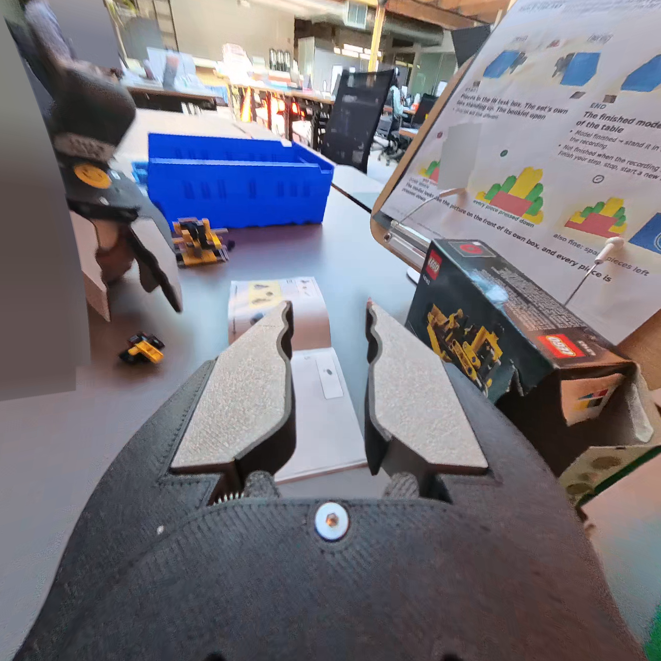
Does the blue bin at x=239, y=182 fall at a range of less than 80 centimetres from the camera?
Yep
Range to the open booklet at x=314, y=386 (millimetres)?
Approximately 243 millimetres
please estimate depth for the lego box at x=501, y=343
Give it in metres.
Approximately 0.16 metres
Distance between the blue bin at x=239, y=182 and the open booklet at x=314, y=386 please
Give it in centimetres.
Approximately 35 centimetres
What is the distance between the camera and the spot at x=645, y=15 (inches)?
Approximately 9 inches
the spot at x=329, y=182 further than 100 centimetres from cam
Nope
